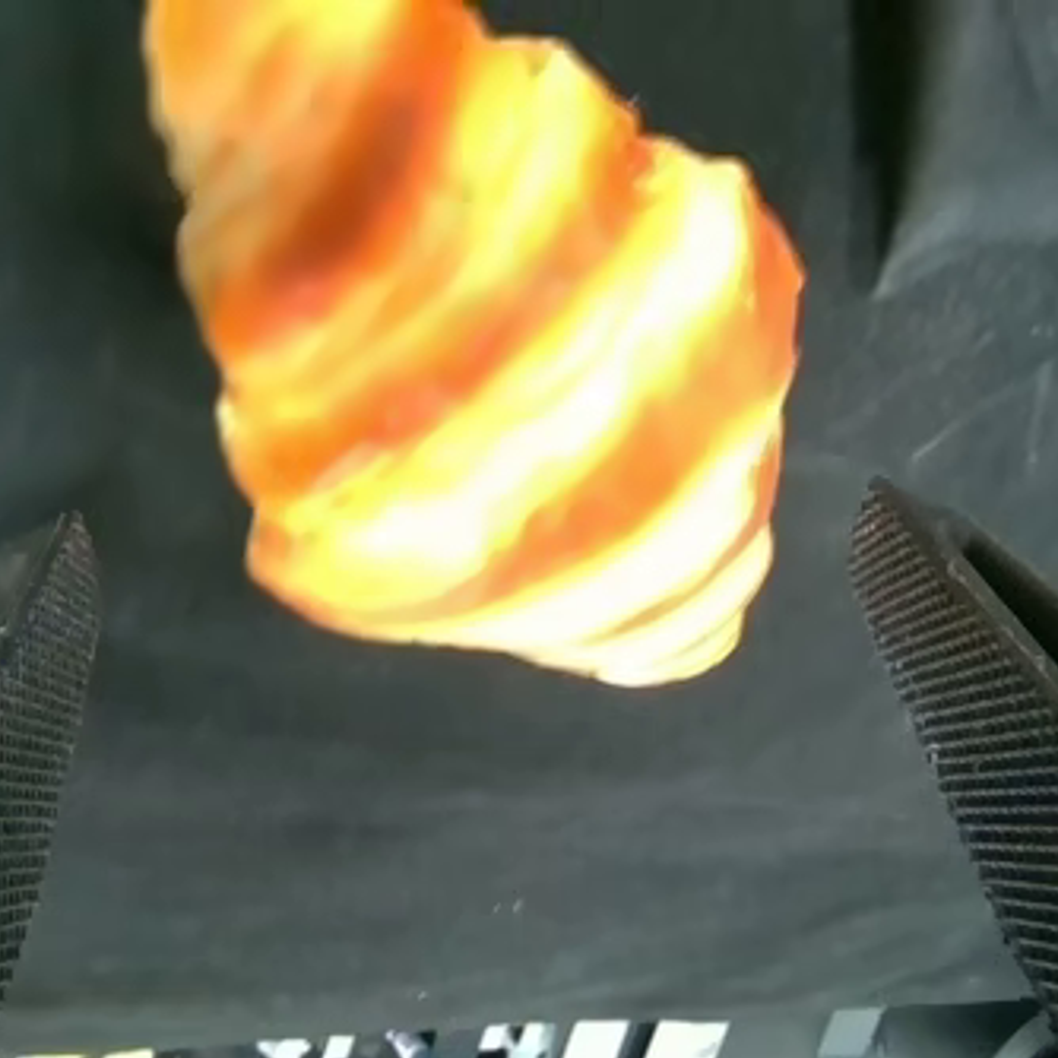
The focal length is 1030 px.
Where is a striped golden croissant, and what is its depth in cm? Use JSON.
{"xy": [492, 280], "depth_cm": 11.2}
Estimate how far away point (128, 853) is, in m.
0.23
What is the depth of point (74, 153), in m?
0.12
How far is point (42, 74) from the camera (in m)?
0.12
